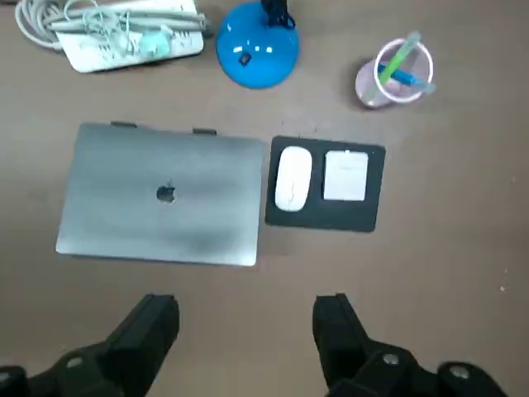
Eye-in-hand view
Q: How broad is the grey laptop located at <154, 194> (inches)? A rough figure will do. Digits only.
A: 8
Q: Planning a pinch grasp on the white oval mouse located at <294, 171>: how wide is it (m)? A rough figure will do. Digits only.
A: 0.06
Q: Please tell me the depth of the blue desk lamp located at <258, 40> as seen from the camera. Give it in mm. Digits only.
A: 523
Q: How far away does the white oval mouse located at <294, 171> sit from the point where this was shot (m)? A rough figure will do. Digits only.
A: 0.55
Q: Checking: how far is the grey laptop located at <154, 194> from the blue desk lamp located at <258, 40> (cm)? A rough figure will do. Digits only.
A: 30
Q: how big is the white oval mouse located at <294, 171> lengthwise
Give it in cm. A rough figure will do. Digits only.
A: 11
